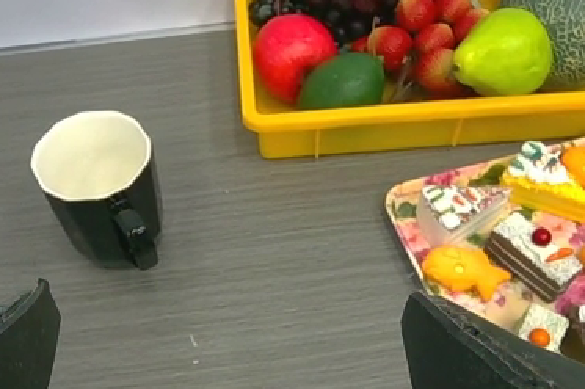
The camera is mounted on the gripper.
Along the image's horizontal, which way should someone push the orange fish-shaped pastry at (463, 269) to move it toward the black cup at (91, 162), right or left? left
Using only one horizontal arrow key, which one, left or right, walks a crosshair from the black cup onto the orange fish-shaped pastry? right
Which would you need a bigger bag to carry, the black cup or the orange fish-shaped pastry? the black cup
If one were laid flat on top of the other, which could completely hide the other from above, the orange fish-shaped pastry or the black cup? the black cup
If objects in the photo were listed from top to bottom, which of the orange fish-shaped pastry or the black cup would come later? the orange fish-shaped pastry
